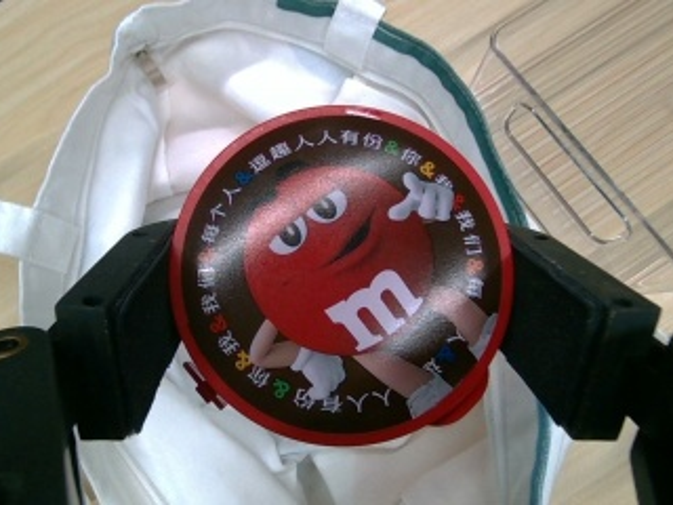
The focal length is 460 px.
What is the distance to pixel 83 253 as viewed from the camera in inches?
9.01

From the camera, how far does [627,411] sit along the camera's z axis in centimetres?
7.5

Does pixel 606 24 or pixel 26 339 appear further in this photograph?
pixel 606 24

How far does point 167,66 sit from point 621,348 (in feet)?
0.893

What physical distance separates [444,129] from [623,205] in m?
0.141

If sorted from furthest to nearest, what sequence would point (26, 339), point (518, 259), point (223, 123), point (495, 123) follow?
point (495, 123)
point (223, 123)
point (518, 259)
point (26, 339)

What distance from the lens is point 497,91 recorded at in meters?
0.312

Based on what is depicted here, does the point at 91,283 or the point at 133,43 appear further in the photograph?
the point at 133,43

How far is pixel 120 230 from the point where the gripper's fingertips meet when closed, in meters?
0.173

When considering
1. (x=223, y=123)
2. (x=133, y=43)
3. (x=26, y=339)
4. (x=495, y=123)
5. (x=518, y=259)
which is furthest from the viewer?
(x=495, y=123)

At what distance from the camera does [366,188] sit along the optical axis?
0.251 feet

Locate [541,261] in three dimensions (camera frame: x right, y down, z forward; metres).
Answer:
(0.036, 0.002, 0.084)

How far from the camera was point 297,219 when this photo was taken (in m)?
0.076

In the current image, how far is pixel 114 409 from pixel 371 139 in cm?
5.9

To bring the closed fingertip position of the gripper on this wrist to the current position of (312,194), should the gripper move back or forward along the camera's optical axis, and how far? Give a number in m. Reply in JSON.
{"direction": "back", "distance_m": 0.036}

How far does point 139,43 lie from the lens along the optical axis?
0.752 feet

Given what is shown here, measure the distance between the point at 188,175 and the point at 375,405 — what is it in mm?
228

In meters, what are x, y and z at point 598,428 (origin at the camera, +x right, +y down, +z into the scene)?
(0.042, 0.028, 0.076)

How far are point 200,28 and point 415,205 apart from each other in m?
0.222

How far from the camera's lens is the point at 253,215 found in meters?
0.076

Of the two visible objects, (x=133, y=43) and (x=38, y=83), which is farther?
(x=38, y=83)

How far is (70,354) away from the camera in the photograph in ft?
0.215

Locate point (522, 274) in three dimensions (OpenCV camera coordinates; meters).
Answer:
(0.034, 0.004, 0.087)

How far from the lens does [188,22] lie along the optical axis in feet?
0.773

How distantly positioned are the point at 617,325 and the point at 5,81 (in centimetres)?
40.1

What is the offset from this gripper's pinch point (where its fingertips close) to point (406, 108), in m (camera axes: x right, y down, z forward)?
(0.037, -0.083, 0.147)

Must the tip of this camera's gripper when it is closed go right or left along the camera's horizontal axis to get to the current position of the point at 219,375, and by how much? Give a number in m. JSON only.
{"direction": "left", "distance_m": 0.021}
